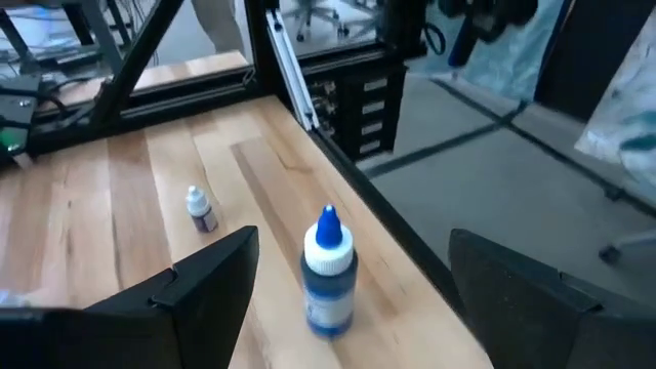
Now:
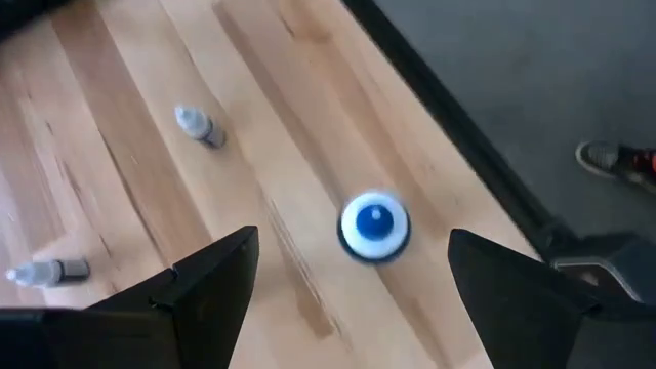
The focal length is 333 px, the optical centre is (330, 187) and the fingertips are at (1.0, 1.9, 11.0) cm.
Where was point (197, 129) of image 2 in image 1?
[198, 207]
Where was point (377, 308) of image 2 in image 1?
out of view
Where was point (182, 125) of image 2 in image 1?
[189, 200]
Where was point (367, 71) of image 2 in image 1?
[336, 193]
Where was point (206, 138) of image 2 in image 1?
[203, 218]
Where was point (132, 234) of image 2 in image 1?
[106, 292]
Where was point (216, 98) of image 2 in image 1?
[217, 200]
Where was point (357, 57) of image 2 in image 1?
[330, 184]
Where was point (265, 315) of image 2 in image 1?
out of view
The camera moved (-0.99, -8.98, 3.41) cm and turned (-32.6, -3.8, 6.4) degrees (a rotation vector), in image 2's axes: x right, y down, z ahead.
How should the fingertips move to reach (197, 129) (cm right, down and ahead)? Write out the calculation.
In image 1: (198, 207)
Lens distortion: small
Without the rotation = (198, 207) rotated by (32.6, 3.8, -6.4) degrees = (200, 20)
Disparity in y = 20 − 129 = -109 px
Pixels from centre = 20 − 187 = -167 px
Depth = (focal length × move down − pixels from centre × move ahead) / disparity = (333 × (-8.98) − (-167) × 3.41) / (-109) = (-2990.34 − (-569.47)) / (-109) = -2420.87 / (-109) = 22.2 cm
Right of the camera = (x − centre x) × depth / focal length = (197 − 330) × 22.2 / 333 = -8.9 cm
Down from the camera = (y − centre y) × depth / focal length = (129 − 187) × 22.2 / 333 = -3.9 cm
From the fingertips = (right, down, depth) − fingertips = (-8.9, -3.9, 22.2) − (1.0, 1.9, 11.0) = (-9.9, -5.8, 11.2) cm
Between the fingers? no
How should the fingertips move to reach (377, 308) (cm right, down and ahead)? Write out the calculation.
In image 1: out of view, so can't triangulate
Depth ≈ 21.9 cm
Right of the camera = (x − centre x) × depth / focal length = (377 − 330) × 21.9 / 333 = 3.1 cm
Down from the camera = (y − centre y) × depth / focal length = (308 − 187) × 21.9 / 333 = 8.0 cm
From the fingertips = (right, down, depth) − fingertips = (3.1, 8.0, 21.9) − (1.0, 1.9, 11.0) = (2.1, 6.1, 10.9) cm
Between the fingers? no
